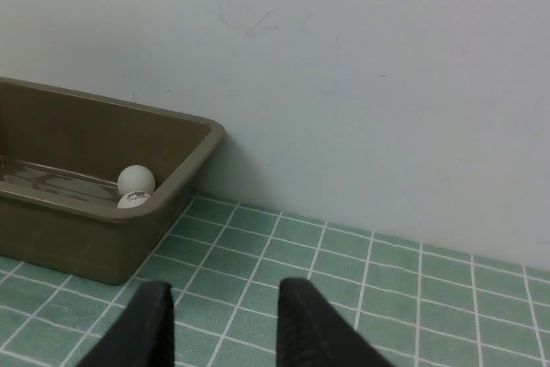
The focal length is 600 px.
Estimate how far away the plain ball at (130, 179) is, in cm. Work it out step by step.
Physical size ≈ 3.8 cm
Opposite edges: (117, 181), (154, 177)
Size in the image = √((154 − 117)² + (181 − 177)²) = 37 px
Distance = focal length × physical size / size in the image = 600 × 3.8 / 37 = 61.6 cm
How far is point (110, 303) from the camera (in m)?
0.489
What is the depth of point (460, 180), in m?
0.580
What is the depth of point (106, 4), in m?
0.624
